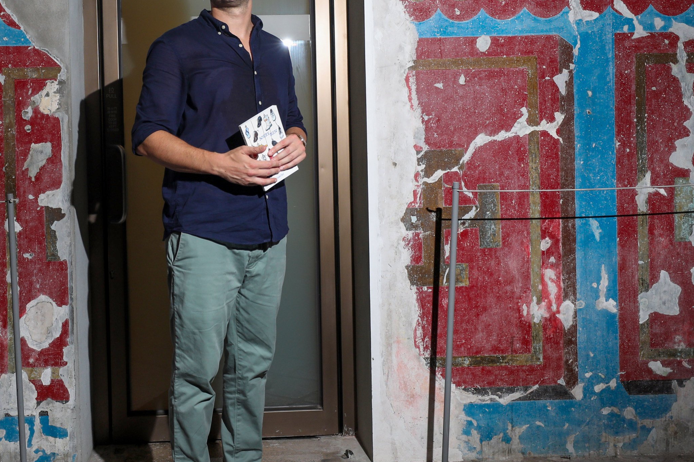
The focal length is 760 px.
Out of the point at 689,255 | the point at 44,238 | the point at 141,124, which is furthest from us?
the point at 689,255

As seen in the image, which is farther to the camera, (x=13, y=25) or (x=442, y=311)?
(x=442, y=311)

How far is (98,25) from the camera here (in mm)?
2742

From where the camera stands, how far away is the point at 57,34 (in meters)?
2.51

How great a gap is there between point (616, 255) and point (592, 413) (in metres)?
0.59

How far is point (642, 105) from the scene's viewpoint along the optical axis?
2.96 meters

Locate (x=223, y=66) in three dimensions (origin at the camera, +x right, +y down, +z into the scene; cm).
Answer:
(-38, -50, 225)

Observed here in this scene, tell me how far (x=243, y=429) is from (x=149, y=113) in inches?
41.2

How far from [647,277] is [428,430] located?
98 centimetres

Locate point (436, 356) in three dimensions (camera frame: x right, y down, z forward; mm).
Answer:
(313, 453, 2951)

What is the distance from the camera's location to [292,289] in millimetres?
3077

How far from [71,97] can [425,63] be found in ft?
4.21

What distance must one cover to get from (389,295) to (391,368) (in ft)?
0.89

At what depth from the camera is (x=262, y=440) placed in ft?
9.46

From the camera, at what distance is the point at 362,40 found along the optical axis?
109 inches

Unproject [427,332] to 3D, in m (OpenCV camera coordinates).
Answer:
(0.28, 0.36, 2.92)

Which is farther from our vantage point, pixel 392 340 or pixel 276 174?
pixel 392 340

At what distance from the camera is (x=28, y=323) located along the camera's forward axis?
2.62 m

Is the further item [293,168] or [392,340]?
[392,340]

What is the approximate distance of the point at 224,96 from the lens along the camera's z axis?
2254 millimetres

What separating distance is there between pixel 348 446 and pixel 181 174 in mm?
1379

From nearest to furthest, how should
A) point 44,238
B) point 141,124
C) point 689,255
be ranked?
point 141,124
point 44,238
point 689,255

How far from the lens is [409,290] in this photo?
289 cm
